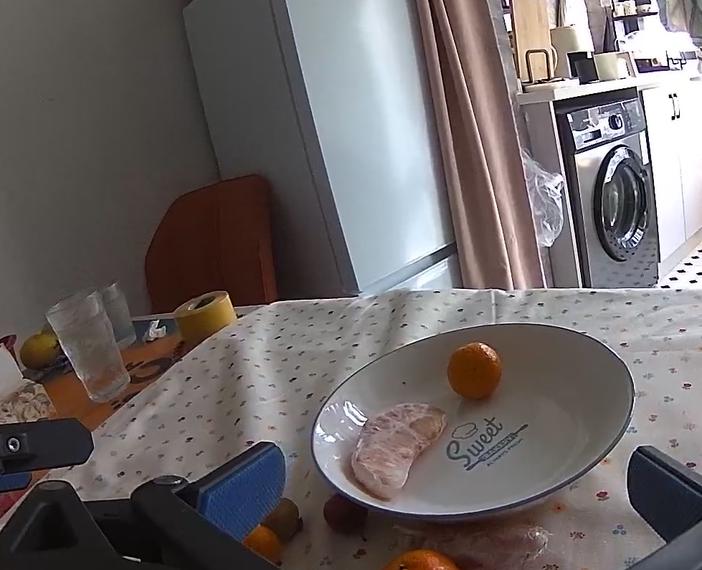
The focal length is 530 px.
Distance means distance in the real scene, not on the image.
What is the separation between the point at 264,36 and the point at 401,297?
2.549 feet

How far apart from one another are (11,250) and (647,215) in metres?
2.150

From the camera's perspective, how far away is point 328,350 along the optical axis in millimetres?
536

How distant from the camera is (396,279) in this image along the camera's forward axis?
4.032 feet

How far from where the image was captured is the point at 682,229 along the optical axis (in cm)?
212.0

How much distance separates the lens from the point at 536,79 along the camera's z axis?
1.615 meters

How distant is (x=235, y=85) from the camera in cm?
125.7

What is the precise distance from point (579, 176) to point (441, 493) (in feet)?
5.061

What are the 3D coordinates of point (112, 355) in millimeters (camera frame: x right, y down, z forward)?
(-291, 78, 595)

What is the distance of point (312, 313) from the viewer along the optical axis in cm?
66.3

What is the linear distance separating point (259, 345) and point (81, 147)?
100.4 cm

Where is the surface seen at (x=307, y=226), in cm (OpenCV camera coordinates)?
(-10.1, -13.3, 121.2)

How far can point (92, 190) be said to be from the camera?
1.289 m

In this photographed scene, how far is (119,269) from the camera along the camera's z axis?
136.0cm

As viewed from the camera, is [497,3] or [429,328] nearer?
[429,328]

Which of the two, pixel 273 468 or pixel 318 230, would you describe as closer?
pixel 273 468

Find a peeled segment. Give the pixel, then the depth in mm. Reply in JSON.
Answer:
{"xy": [396, 442], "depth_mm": 324}

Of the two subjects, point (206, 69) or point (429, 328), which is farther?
point (206, 69)
